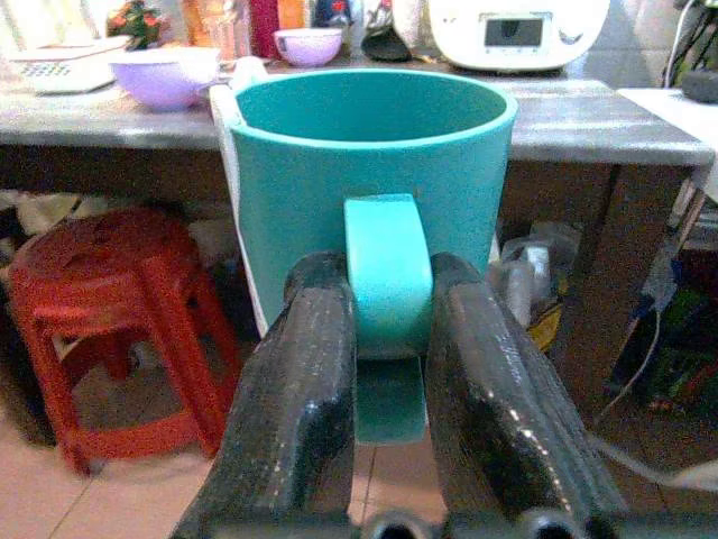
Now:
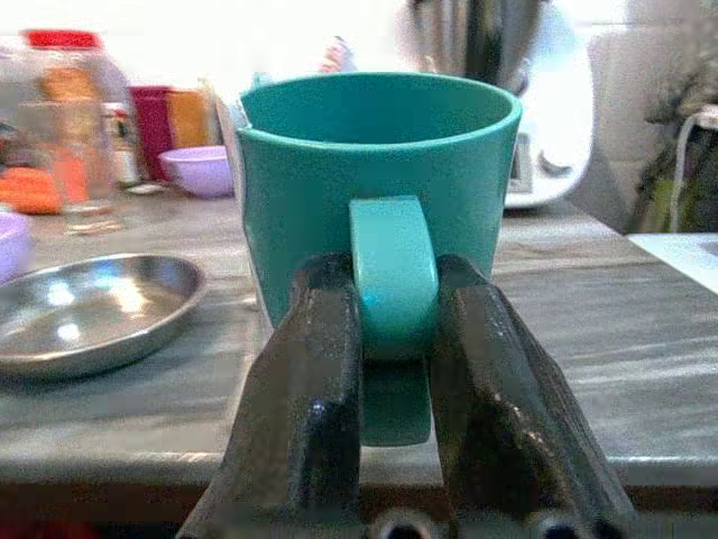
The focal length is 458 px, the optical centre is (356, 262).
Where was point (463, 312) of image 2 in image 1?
on the gripper
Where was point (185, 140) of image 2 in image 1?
[288, 22]
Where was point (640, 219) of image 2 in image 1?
hidden
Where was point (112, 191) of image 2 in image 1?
[247, 51]
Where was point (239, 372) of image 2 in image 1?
hidden
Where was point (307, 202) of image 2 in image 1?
moved
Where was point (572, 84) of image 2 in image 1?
out of view
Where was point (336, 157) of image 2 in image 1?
moved
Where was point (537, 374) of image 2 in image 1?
on the gripper
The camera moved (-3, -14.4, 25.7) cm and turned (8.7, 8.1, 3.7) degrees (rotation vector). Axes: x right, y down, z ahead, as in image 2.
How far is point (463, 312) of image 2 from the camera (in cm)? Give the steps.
Same point in image 1: it moves with the camera, so can't triangulate
Estimated depth ≈ 7.0 cm
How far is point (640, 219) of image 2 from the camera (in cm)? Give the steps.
Same point in image 1: hidden, so can't triangulate
Estimated depth ≈ 79.2 cm
